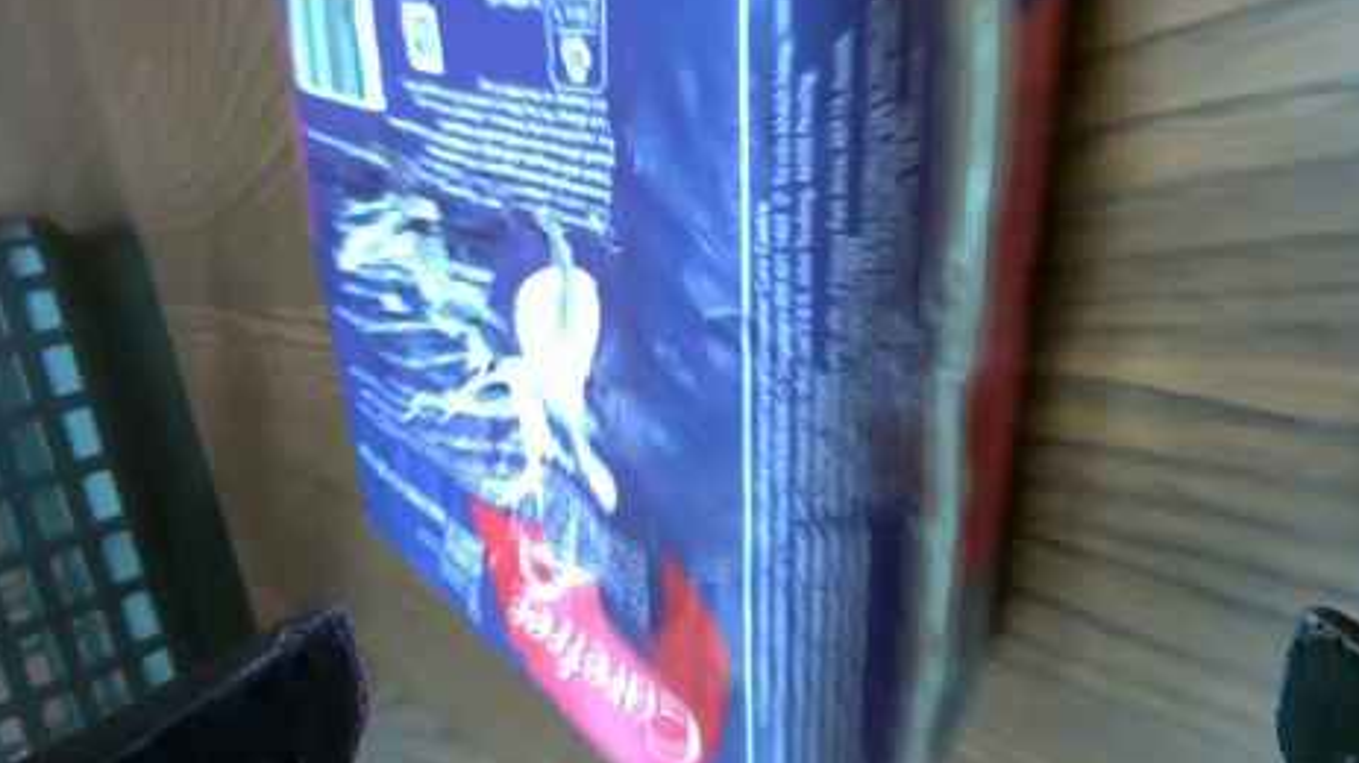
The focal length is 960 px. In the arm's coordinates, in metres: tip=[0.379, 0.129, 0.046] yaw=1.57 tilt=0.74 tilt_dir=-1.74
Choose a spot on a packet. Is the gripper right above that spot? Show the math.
Packet: pixel (679, 63)
Where the gripper would land: (940, 571)
Offset right in the image ≈ -0.020 m
Offset up in the image ≈ 0.057 m
Image right, in the arm's axes = (cos(yaw), sin(yaw)) = (cos(1.57), sin(1.57)) = (0.001, 1.000)
Image up, in the arm's axes = (-sin(yaw), cos(yaw)) = (-1.000, 0.001)
Move = offset right × image right + offset up × image up = -0.020 × (0.001, 1.000) + 0.057 × (-1.000, 0.001) = (-0.057, -0.020) m
Goal = tip + move = (0.379, 0.129) + (-0.057, -0.020) = (0.322, 0.109) m
Distance to move = √((-0.057)² + (-0.020)²) = 0.060 m
Lined up (within 0.02 m)? 0.060 ≥ 0.02, so no
